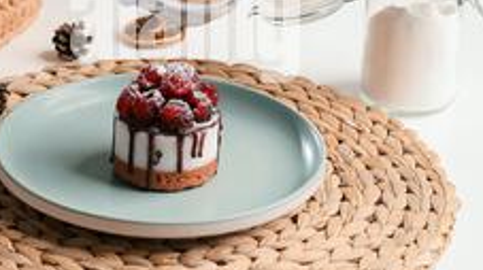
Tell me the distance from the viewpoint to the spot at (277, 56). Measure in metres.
1.77 metres
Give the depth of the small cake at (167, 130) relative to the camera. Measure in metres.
1.52 metres
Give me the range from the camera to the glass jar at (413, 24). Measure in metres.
1.66 metres
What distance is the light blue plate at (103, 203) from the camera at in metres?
1.51 metres
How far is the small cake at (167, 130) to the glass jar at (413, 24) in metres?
0.23 metres
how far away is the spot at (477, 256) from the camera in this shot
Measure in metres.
1.50 metres
